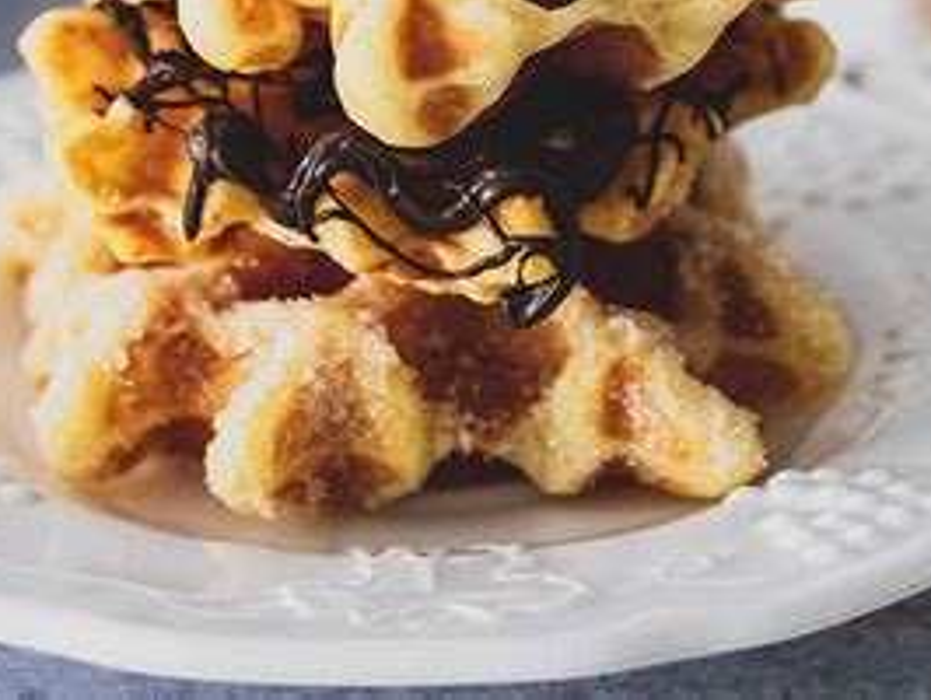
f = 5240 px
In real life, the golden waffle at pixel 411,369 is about 0.090 m long.
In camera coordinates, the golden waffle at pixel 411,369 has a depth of 0.574 m.
